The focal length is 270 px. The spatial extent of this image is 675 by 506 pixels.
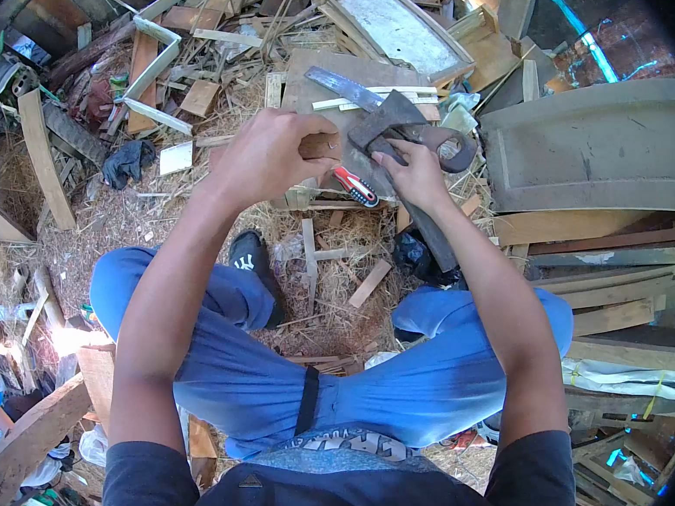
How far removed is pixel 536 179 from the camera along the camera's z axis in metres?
0.61

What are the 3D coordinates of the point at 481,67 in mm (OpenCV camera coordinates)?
(507, -637, 653)

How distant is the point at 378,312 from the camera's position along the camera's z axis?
75.4 centimetres

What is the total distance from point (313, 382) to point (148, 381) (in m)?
0.27

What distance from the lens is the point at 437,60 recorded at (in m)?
0.49

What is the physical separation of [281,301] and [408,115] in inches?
21.96

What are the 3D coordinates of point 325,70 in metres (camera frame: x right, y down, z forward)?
(-0.017, -0.342, 0.416)

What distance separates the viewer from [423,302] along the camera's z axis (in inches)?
23.58

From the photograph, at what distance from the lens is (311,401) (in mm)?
381

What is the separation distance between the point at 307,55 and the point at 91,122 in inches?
37.40

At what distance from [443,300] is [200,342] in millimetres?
471

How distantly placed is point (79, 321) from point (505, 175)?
5.268 ft

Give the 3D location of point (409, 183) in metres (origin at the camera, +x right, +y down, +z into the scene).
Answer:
(0.103, -0.100, 0.365)

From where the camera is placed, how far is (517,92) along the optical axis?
61.0 cm

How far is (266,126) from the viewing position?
0.22m

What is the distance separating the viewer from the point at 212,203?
219 mm

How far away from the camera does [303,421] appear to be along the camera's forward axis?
1.161 feet

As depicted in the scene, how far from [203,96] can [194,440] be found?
1148 mm
